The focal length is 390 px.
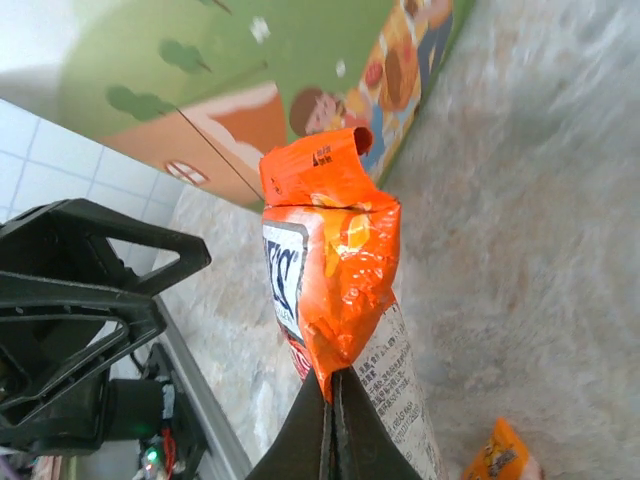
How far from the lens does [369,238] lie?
0.273 ft

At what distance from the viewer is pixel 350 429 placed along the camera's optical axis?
0.205 ft

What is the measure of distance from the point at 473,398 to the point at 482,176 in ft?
0.39

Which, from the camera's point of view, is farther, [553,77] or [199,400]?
[199,400]

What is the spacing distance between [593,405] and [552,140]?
125 millimetres

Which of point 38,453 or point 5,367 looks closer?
point 5,367

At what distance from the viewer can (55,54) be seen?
0.16m

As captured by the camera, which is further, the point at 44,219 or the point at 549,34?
the point at 549,34

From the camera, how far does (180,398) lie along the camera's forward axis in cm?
41.5

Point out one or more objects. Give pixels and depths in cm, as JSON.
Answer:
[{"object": "held packet", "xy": [335, 271], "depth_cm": 8.4}]

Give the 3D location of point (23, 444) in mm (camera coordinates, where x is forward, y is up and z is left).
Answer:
(335, -176, 260)

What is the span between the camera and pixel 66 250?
198 mm

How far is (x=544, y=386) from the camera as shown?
0.560 feet

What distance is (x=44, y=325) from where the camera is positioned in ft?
0.59

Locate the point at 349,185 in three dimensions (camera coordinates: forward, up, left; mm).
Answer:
(89, 12, -6)

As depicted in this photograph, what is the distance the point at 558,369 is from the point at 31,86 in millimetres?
257

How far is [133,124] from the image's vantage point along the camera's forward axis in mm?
183

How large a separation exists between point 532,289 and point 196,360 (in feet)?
1.19
